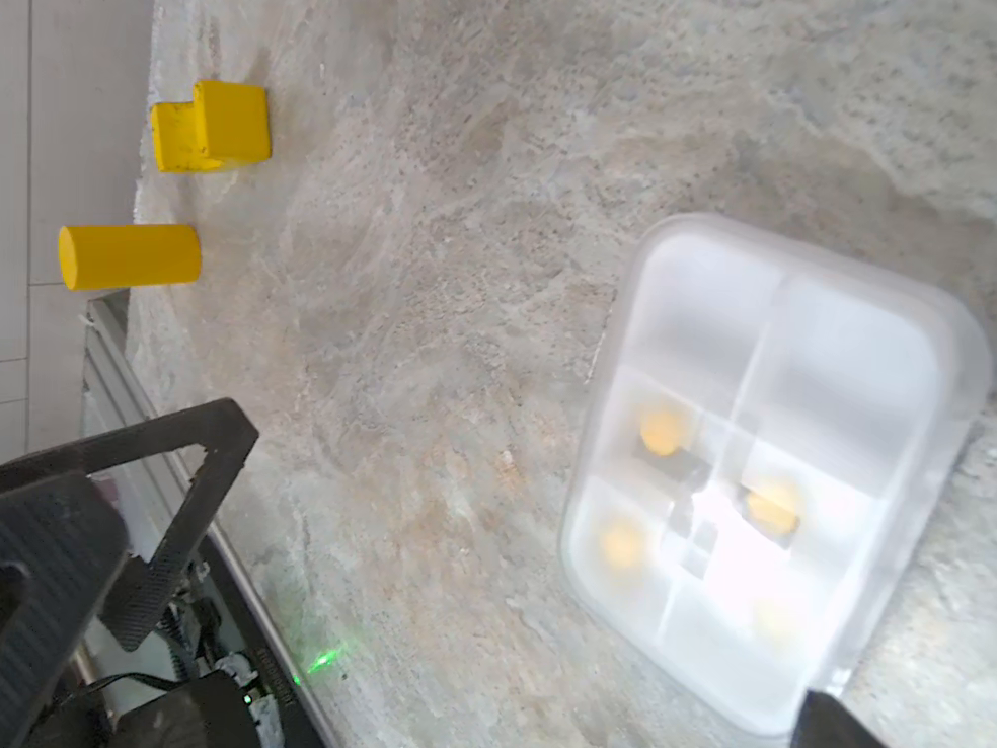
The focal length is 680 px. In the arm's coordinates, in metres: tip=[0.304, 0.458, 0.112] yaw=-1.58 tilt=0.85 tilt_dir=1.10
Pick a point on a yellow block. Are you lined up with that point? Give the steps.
Yellow block: at (210, 129)
Where the gripper would land, going straight down: (772, 534)
Error right in the picture ≈ -0.235 m
Error up in the picture ≈ 0.107 m
Picture right, in the arm's axes = (cos(yaw), sin(yaw)) = (cos(-1.58), sin(-1.58)) = (-0.009, -1.000)
Picture up, in the arm's axes = (-sin(yaw), cos(yaw)) = (1.000, -0.009)
Move = error right × picture right + error up × picture up = -0.235 × (-0.009, -1.000) + 0.107 × (1.000, -0.009) = (0.109, 0.234) m
Goal = tip + move = (0.304, 0.458) + (0.109, 0.234) = (0.413, 0.692) m
Length of the move = √(0.109² + 0.234²) = 0.258 m
Lined up (within 0.02 m)? 0.258 ≥ 0.02, so no
